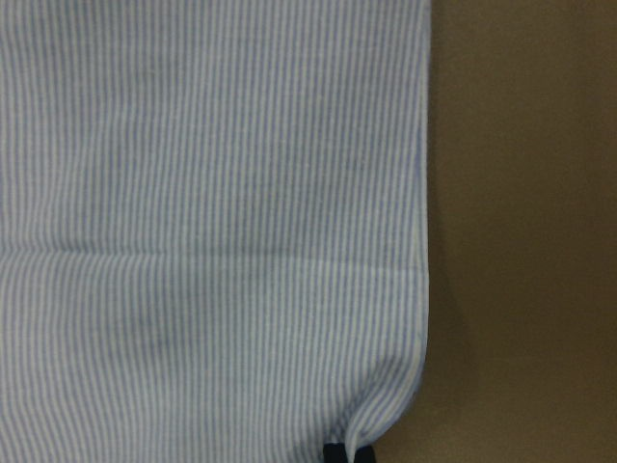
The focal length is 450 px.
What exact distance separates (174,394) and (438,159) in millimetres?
119

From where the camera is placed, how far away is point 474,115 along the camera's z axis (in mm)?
149

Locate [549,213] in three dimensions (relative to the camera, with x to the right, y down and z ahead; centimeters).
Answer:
(8.2, -0.6, 15.2)

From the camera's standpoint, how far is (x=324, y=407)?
0.492 feet

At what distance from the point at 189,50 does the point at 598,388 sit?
18.3 centimetres

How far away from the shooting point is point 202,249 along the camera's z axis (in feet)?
0.49

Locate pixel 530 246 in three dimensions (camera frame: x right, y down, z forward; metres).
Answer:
(0.076, 0.006, 0.153)

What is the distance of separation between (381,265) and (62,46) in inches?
5.01

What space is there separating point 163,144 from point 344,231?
0.221 feet

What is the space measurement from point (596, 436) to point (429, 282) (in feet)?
0.27

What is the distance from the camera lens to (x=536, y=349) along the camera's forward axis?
0.16 meters

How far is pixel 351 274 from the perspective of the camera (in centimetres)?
15.2

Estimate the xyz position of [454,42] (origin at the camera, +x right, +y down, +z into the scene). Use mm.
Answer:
(48, -62, 146)

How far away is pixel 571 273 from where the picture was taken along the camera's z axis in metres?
0.15

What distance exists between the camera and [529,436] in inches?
6.23

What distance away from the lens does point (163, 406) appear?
0.15m

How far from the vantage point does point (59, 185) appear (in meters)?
0.15
